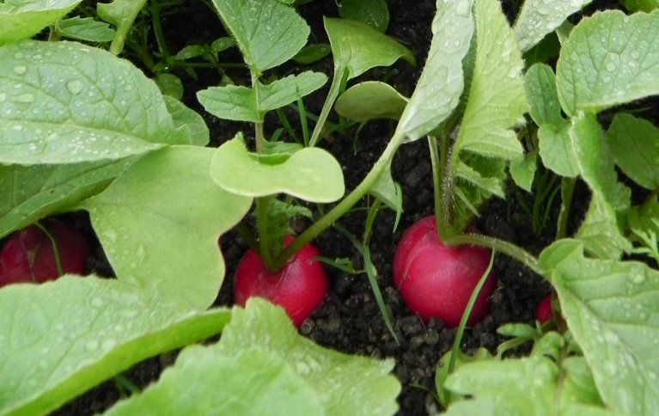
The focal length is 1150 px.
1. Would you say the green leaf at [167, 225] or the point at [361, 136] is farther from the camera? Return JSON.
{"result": "point at [361, 136]"}
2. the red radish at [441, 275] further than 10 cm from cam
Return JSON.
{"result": true}
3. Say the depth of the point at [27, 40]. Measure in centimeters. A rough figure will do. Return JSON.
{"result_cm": 28}
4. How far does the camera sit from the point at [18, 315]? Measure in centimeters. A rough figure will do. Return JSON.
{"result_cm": 24}
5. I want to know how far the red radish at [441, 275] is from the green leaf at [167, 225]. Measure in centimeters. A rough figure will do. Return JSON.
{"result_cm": 7}
